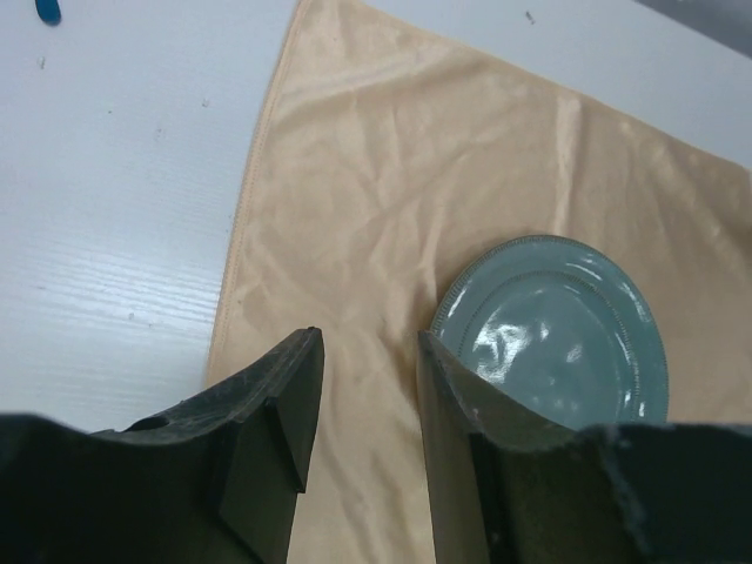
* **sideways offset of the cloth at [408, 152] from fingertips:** 2 cm to the right
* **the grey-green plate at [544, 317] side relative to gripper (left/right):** Right
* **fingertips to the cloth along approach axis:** 21 cm
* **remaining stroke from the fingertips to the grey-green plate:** 12 cm
